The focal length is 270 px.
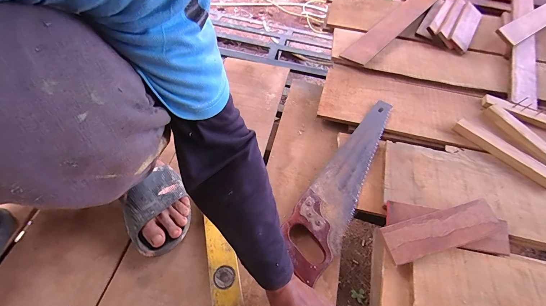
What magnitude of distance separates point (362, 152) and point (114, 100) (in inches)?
20.70

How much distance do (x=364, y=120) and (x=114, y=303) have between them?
0.62 m

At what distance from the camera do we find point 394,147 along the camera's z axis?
0.61 meters

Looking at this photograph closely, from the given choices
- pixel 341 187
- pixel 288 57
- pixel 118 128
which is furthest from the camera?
pixel 288 57

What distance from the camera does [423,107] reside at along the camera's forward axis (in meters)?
0.68

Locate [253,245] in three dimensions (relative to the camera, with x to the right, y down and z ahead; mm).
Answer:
(-26, 122, 352)

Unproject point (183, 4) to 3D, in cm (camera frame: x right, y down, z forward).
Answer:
(-6.3, -10.4, 18.5)

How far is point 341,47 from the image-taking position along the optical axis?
0.79 metres

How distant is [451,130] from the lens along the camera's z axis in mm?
649

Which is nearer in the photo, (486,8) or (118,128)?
(118,128)

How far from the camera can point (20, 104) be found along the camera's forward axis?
0.14m

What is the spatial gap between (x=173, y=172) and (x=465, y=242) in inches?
22.02

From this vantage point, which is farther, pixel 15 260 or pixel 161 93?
pixel 15 260

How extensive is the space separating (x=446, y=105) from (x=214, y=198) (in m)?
0.67

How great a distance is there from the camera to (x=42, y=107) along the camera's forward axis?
0.466 feet

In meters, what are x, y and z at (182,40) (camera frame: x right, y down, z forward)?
(-0.068, -0.084, 0.198)

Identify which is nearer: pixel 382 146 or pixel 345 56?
pixel 382 146

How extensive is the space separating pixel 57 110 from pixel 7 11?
58 mm

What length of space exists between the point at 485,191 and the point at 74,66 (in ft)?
2.30

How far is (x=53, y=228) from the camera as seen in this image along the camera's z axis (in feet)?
1.61

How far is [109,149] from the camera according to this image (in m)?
0.17

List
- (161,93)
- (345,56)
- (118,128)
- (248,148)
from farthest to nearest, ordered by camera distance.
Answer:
(345,56), (248,148), (161,93), (118,128)

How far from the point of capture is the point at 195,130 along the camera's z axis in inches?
10.12
